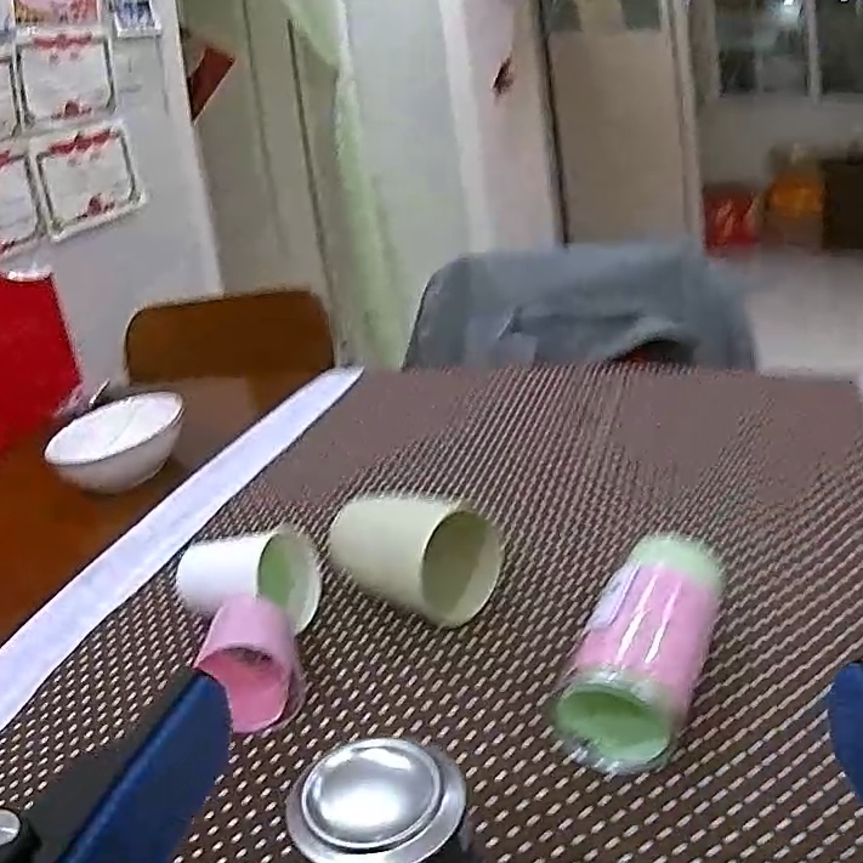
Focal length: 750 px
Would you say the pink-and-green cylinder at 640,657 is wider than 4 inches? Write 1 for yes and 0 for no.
0

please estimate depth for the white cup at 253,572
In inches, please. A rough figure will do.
Approx. 18 inches

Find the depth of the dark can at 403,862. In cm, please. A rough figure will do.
Approx. 22 centimeters

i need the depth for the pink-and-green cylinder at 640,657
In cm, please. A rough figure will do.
Approx. 35 centimeters

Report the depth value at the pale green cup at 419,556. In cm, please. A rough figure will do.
Approx. 45 centimeters

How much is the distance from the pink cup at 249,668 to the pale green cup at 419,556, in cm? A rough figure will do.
Approx. 13 centimeters

